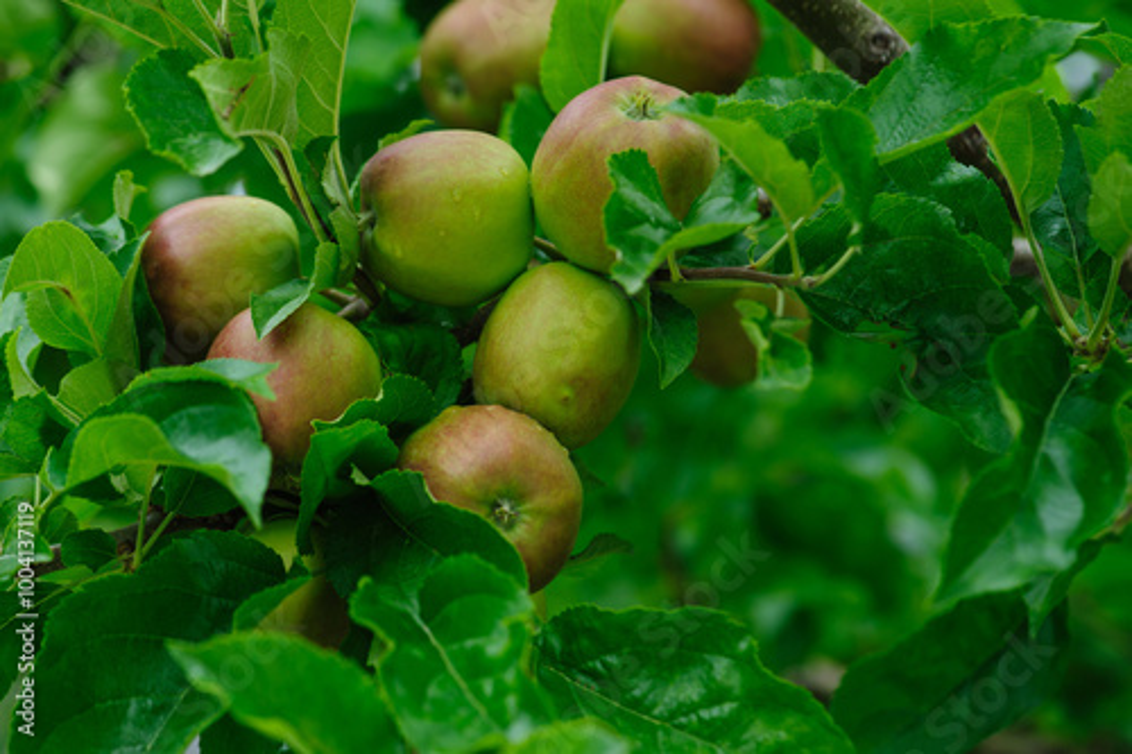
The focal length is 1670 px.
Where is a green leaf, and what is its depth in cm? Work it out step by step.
Location: (958, 78)
Endpoints: (872, 123), (1092, 26)
Apparent span = sqrt((1092 - 872)^2 + (123 - 26)^2) = 240 px
Real span: about 8.1 cm
Distance from the camera = focal length * real span / apparent span = 1670 * 8.1 / 240 = 56.4 cm
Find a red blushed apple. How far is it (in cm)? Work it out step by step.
Location: (589, 161)
Endpoints: (539, 223), (682, 96)
Apparent span = sqrt((682 - 539)^2 + (223 - 96)^2) = 191 px
Real span: about 7.1 cm
Distance from the camera = focal length * real span / apparent span = 1670 * 7.1 / 191 = 62.1 cm
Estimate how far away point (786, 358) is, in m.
0.548
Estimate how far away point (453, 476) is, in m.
0.589
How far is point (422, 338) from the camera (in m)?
0.657
